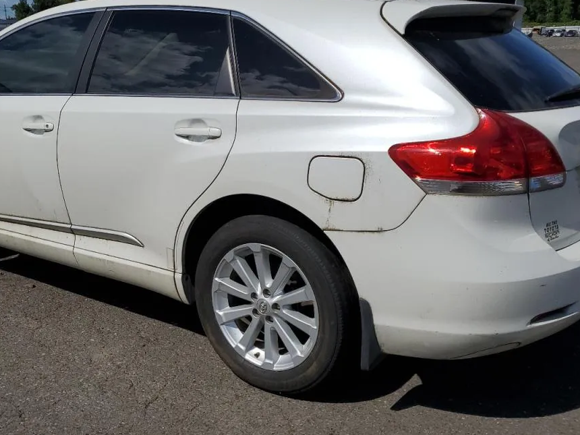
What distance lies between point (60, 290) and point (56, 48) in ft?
4.92

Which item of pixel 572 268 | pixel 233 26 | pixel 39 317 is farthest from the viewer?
pixel 39 317

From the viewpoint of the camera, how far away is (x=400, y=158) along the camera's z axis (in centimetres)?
276

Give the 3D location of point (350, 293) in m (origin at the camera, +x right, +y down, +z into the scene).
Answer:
(0.24, 0.30, 2.98)

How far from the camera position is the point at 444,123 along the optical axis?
2.78m

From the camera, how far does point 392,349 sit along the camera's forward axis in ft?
9.69

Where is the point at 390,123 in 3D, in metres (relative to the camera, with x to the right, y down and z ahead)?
(0.38, -0.36, 2.84)

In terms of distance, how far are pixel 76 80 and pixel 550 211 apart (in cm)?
246

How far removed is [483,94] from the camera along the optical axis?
2.93 meters

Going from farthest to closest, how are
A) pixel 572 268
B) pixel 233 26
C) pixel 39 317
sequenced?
pixel 39 317 > pixel 233 26 > pixel 572 268

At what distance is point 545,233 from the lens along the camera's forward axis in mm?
2891

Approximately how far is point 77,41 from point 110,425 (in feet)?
6.90

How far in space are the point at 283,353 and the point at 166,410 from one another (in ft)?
1.87

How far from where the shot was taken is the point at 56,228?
13.1 ft

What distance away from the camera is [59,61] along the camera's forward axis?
13.2ft

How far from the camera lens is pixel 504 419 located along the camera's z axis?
3.14 meters

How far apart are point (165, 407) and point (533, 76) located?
7.02 ft

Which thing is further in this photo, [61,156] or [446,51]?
[61,156]

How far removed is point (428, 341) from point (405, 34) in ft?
4.08

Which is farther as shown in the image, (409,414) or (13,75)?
(13,75)

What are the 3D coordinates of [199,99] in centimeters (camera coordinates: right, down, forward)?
(-41, -54, 337)

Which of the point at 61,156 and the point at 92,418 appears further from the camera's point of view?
the point at 61,156

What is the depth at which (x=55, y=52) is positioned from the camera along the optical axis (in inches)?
160
